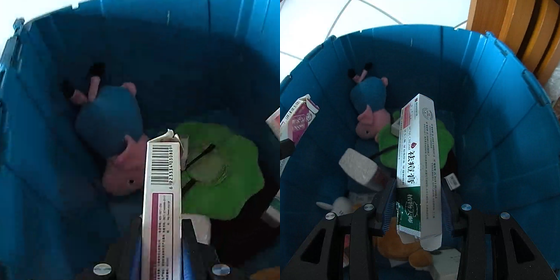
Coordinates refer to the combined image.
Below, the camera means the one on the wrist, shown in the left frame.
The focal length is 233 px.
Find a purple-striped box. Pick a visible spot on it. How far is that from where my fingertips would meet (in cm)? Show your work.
Where the fingertips would meet: pixel (158, 225), depth: about 13.1 cm
Purple-striped box: pixel (162, 232), depth: about 11.4 cm
Forward = object depth - fingertip depth = 11.4 - 13.1 = -1.7 cm
Right of the fingertips: about 0.2 cm
Down from the fingertips: about -0.1 cm
Total distance = sqrt(forward^2 + right^2 + down^2) = sqrt((-1.7)^2 + 0.2^2 + (-0.1)^2) = 1.7 cm
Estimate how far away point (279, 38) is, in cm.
28.4
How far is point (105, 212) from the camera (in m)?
0.324
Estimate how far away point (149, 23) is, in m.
0.292
